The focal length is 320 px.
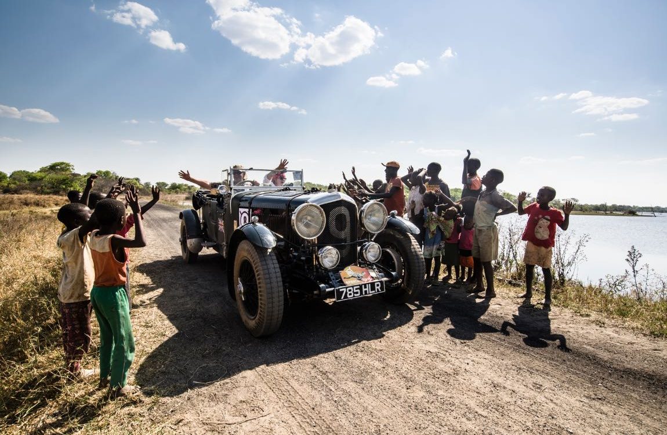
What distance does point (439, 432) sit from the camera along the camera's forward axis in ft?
6.65

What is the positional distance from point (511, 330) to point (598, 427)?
148cm

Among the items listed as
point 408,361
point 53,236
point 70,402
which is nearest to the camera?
point 70,402

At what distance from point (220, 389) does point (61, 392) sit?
112 cm

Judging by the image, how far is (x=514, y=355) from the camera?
2.97 meters

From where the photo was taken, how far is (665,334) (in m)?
3.29

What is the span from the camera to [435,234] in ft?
17.3

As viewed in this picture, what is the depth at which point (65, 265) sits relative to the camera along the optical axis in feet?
8.09

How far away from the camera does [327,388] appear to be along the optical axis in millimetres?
2492

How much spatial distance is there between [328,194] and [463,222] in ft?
8.76

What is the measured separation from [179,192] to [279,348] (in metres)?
46.1

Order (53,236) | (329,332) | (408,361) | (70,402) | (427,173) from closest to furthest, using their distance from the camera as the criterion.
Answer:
(70,402) → (408,361) → (329,332) → (427,173) → (53,236)

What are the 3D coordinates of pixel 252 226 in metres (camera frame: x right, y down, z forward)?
(-0.91, 0.10, 3.57)

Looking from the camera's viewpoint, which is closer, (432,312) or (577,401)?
(577,401)

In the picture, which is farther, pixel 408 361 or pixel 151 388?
pixel 408 361

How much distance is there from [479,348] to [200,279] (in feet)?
14.6

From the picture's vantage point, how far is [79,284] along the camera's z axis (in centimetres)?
241

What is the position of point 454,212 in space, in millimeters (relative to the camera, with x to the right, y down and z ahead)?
(1944, -79, 5109)

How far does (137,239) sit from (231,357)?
1418 millimetres

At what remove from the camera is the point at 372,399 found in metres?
2.34

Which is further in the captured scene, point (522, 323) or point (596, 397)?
point (522, 323)

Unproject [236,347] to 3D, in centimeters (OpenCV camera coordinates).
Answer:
(-96, 129, 315)

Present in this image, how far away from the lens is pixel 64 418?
6.93ft
